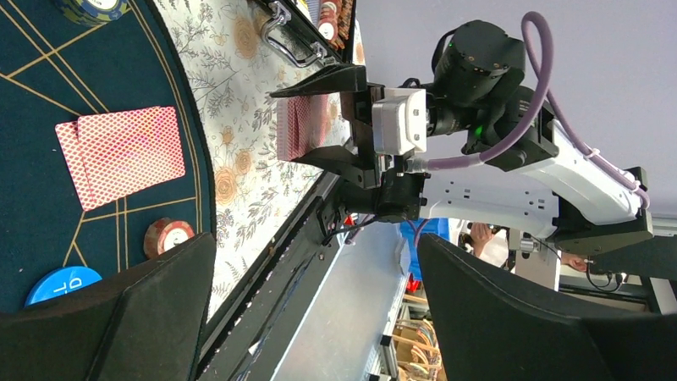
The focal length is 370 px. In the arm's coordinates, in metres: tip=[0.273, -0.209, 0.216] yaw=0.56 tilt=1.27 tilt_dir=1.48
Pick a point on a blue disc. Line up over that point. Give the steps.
Blue disc: pixel (68, 278)
Going straight down, the gripper lands at: (51, 215)
Offset right in the picture ≈ 0.009 m
Offset up in the picture ≈ -0.044 m
Picture right, in the arm's axes = (cos(yaw), sin(yaw)) = (cos(0.56), sin(0.56)) = (0.847, 0.531)
Picture up, in the arm's axes = (-sin(yaw), cos(yaw)) = (-0.531, 0.847)
Move = offset right · picture right + offset up · picture up = 0.009 · (0.847, 0.531) + (-0.044) · (-0.531, 0.847) = (0.031, -0.032) m
Target = tip + move = (0.273, -0.209) + (0.031, -0.032) = (0.304, -0.241) m
Distance to move = √(0.031² + (-0.032)²) = 0.045 m
Lined up before the move (within 0.02 m)? 0.045 ≥ 0.02, so no
